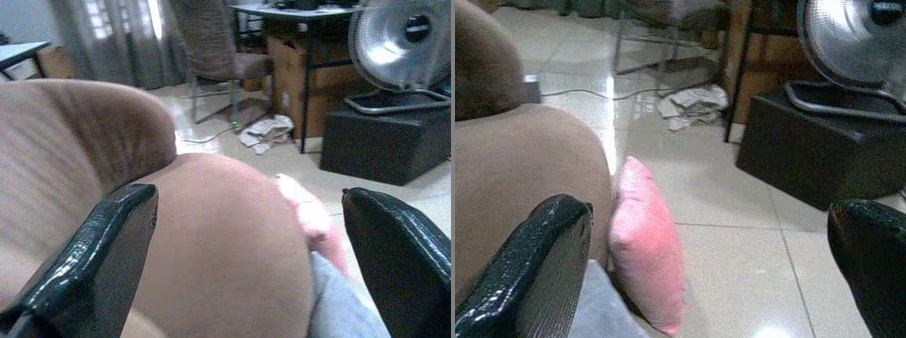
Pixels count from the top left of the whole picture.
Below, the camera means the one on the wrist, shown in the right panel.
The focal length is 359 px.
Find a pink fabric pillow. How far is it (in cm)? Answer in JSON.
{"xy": [645, 243], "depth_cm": 65.8}
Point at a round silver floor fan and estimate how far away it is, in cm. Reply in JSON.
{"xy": [868, 26], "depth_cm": 99.6}
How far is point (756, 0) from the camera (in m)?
1.15
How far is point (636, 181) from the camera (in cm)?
76.0
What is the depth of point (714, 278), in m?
0.97
